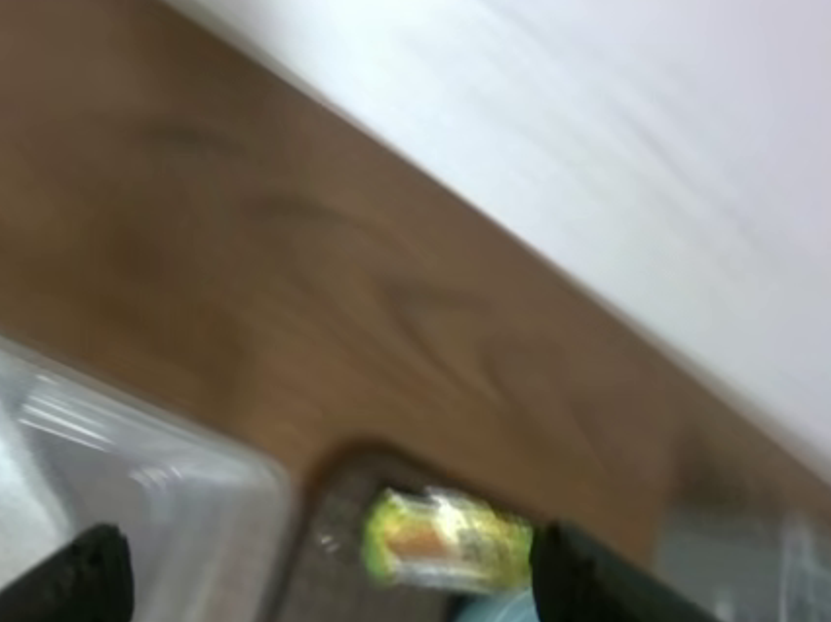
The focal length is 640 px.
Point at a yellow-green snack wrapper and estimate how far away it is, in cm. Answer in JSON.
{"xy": [449, 544], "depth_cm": 41.2}
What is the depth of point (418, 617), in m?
0.407
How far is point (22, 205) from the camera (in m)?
0.332
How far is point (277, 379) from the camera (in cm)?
38.8
